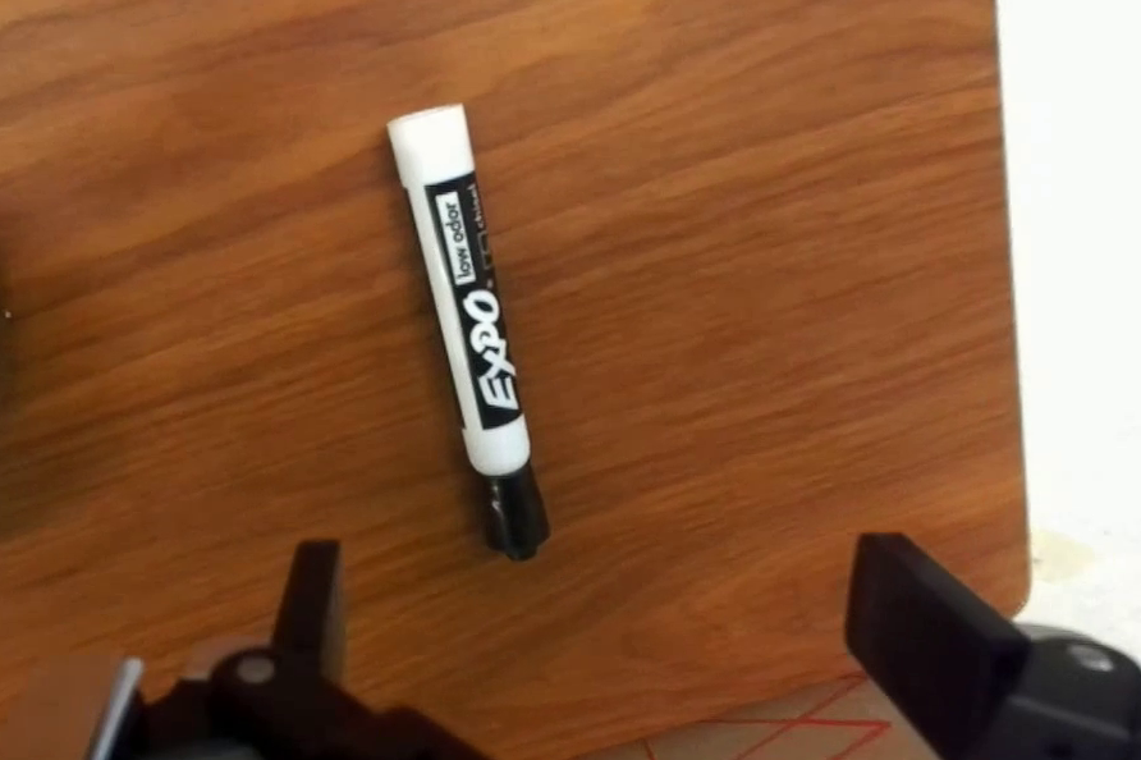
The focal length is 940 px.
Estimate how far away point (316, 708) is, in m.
0.105
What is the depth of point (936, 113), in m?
0.239
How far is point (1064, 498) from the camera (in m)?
0.286
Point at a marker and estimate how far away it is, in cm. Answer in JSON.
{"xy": [429, 136], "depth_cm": 21.6}
